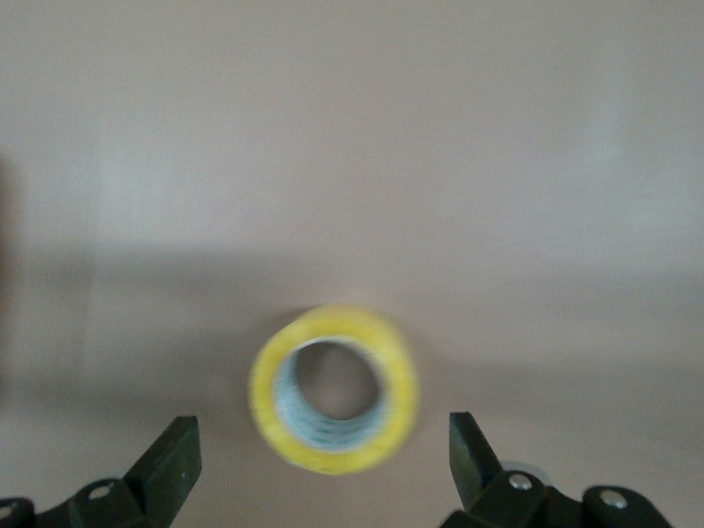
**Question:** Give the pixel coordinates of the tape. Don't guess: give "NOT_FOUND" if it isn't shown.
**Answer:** x=404, y=394

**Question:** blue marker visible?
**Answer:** No

